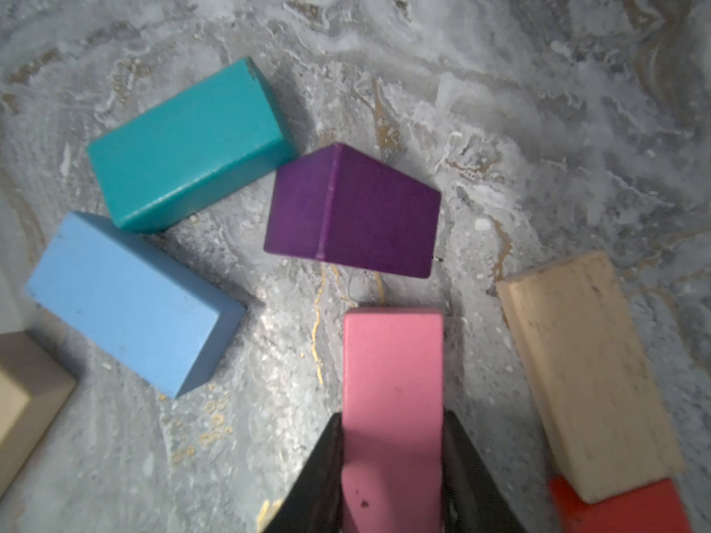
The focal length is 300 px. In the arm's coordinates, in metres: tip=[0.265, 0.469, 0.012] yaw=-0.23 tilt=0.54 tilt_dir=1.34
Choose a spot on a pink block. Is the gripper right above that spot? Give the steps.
Pink block: pixel (392, 339)
Spot straight below the gripper: (397, 430)
Offset right in the image ≈ -0.002 m
Offset up in the image ≈ 0.028 m
Image right, in the arm's axes = (cos(yaw), sin(yaw)) = (cos(-0.23), sin(-0.23)) = (0.974, -0.228)
Image up, in the arm's axes = (-sin(yaw), cos(yaw)) = (0.228, 0.974)
Move = offset right × image right + offset up × image up = -0.002 × (0.974, -0.228) + 0.028 × (0.228, 0.974) = (0.004, 0.028) m
New position = tip + move = (0.265, 0.469) + (0.004, 0.028) = (0.269, 0.497) m
Distance to move = √(0.004² + 0.028²) = 0.028 m
Lined up (within 0.02 m)? 0.028 ≥ 0.02, so no
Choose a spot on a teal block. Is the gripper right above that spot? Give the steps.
Teal block: pixel (211, 139)
Spot straight below the gripper: (397, 430)
Offset right in the image ≈ -0.055 m
Offset up in the image ≈ 0.083 m
Image right, in the arm's axes = (cos(yaw), sin(yaw)) = (cos(-0.23), sin(-0.23)) = (0.974, -0.228)
Image up, in the arm's axes = (-sin(yaw), cos(yaw)) = (0.228, 0.974)
Move = offset right × image right + offset up × image up = -0.055 × (0.974, -0.228) + 0.083 × (0.228, 0.974) = (-0.035, 0.093) m
New position = tip + move = (0.265, 0.469) + (-0.035, 0.093) = (0.230, 0.562) m
Distance to move = √((-0.035)² + 0.093²) = 0.099 m
Lined up (within 0.02 m)? 0.099 ≥ 0.02, so no
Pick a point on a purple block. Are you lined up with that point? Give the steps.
Purple block: pixel (353, 213)
Spot straight below the gripper: (397, 430)
Offset right in the image ≈ -0.012 m
Offset up in the image ≈ 0.060 m
Image right, in the arm's axes = (cos(yaw), sin(yaw)) = (cos(-0.23), sin(-0.23)) = (0.974, -0.228)
Image up, in the arm's axes = (-sin(yaw), cos(yaw)) = (0.228, 0.974)
Move = offset right × image right + offset up × image up = -0.012 × (0.974, -0.228) + 0.060 × (0.228, 0.974) = (0.002, 0.061) m
New position = tip + move = (0.265, 0.469) + (0.002, 0.061) = (0.267, 0.530) m
Distance to move = √(0.002² + 0.061²) = 0.061 m
Lined up (within 0.02 m)? 0.061 ≥ 0.02, so no
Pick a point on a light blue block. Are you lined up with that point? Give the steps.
Light blue block: pixel (125, 295)
Spot straight below the gripper: (397, 430)
Offset right in the image ≈ -0.079 m
Offset up in the image ≈ 0.040 m
Image right, in the arm's axes = (cos(yaw), sin(yaw)) = (cos(-0.23), sin(-0.23)) = (0.974, -0.228)
Image up, in the arm's axes = (-sin(yaw), cos(yaw)) = (0.228, 0.974)
Move = offset right × image right + offset up × image up = -0.079 × (0.974, -0.228) + 0.040 × (0.228, 0.974) = (-0.068, 0.057) m
New position = tip + move = (0.265, 0.469) + (-0.068, 0.057) = (0.197, 0.526) m
Distance to move = √((-0.068)² + 0.057²) = 0.089 m
Lined up (within 0.02 m)? 0.089 ≥ 0.02, so no
